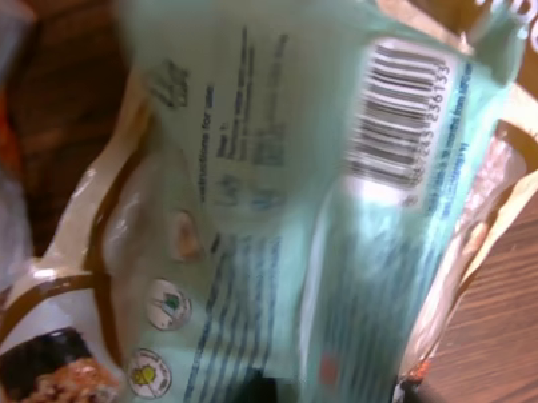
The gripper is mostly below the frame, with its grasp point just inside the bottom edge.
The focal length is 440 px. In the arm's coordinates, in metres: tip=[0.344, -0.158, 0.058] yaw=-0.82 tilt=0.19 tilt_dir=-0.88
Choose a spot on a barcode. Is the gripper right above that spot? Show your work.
Barcode: at (407, 78)
Where the gripper would land: (329, 394)
Error right in the image: about 0.017 m
Error up in the image: about 0.064 m
Image right, in the arm's axes = (cos(yaw), sin(yaw)) = (cos(-0.82), sin(-0.82)) = (0.682, -0.731)
Image up, in the arm's axes = (-sin(yaw), cos(yaw)) = (0.731, 0.682)
Move = error right * image right + error up * image up = 0.017 * (0.682, -0.731) + 0.064 * (0.731, 0.682) = (0.058, 0.031) m
Goal = tip + move = (0.344, -0.158) + (0.058, 0.031) = (0.402, -0.127) m
Length of the move = sqrt(0.058^2 + 0.031^2) = 0.066 m
Lined up (within 0.02 m)? 0.066 >= 0.02, so no
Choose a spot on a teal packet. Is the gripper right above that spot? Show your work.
Teal packet: at (325, 111)
Where the gripper would land: (329, 394)
Error right in the image: about 0.002 m
Error up in the image: about 0.057 m
Image right, in the arm's axes = (cos(yaw), sin(yaw)) = (cos(-0.82), sin(-0.82)) = (0.682, -0.731)
Image up, in the arm's axes = (-sin(yaw), cos(yaw)) = (0.731, 0.682)
Move = error right * image right + error up * image up = 0.002 * (0.682, -0.731) + 0.057 * (0.731, 0.682) = (0.043, 0.037) m
Goal = tip + move = (0.344, -0.158) + (0.043, 0.037) = (0.387, -0.121) m
Length of the move = sqrt(0.043^2 + 0.037^2) = 0.057 m
Lined up (within 0.02 m)? 0.057 >= 0.02, so no
